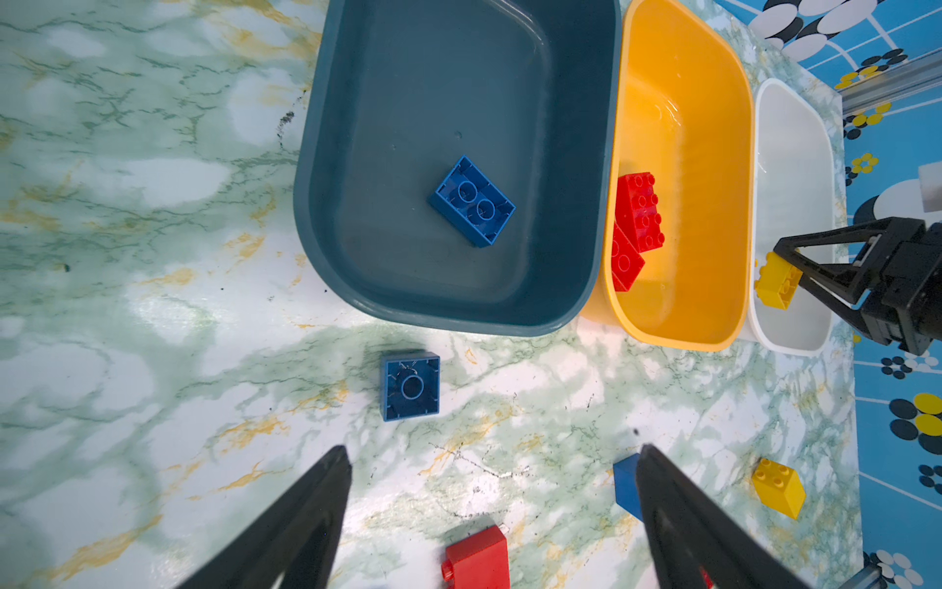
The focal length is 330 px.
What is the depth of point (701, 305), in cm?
29.8
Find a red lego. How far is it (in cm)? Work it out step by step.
Location: (476, 567)
Edges: (445, 561), (507, 557)
Size in the image = sqrt((507 - 445)^2 + (561 - 557)^2) = 62 px
True size: about 4.2 cm
Distance from the camera = focal length * true size / size in the image = 330 * 4.2 / 62 = 22.4 cm
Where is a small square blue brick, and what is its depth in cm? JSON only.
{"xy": [626, 469], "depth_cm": 27.9}
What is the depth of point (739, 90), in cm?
29.4
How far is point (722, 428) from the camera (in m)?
0.359
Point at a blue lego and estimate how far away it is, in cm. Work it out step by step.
Location: (466, 199)
Edges: (446, 178), (502, 230)
Size in the image = sqrt((502 - 446)^2 + (230 - 178)^2) = 76 px
True size: about 4.9 cm
Distance from the camera = focal length * true size / size in the image = 330 * 4.9 / 76 = 21.3 cm
